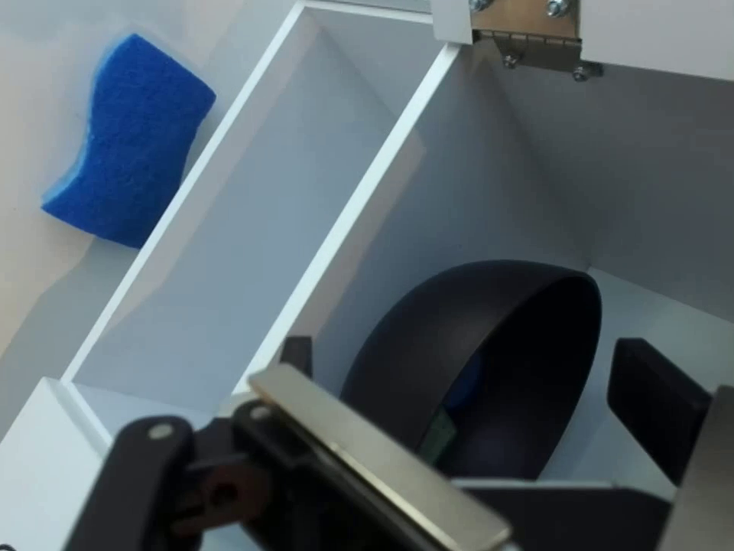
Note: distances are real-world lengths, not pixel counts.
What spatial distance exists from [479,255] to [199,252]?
159 mm

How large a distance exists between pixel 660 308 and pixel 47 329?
1.339ft

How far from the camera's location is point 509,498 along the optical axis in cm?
8.5

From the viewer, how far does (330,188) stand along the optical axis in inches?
14.47

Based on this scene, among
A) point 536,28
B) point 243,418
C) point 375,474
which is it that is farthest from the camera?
point 536,28

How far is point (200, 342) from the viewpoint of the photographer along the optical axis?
13.43 inches

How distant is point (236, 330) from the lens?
0.357m

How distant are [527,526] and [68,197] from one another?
30.9 cm

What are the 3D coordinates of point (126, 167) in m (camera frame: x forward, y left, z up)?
(0.320, 0.138, 0.062)

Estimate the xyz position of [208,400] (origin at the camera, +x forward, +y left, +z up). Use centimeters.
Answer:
(36.1, 10.3, -8.1)

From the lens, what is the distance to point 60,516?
244mm

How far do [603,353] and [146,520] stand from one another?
386 millimetres

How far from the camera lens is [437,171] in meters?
0.262

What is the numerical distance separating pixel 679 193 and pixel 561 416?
139mm

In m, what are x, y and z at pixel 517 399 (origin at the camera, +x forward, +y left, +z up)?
(0.333, -0.088, -0.073)

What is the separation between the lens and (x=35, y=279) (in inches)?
12.90

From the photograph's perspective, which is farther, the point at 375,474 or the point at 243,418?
the point at 243,418

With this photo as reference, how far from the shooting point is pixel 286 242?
0.360 metres

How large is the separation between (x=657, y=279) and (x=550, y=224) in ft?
0.289

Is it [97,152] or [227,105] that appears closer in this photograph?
[97,152]

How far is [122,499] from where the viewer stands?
8.3 cm

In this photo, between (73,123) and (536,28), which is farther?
(73,123)

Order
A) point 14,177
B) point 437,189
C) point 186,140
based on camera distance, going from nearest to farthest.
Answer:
1. point 437,189
2. point 14,177
3. point 186,140
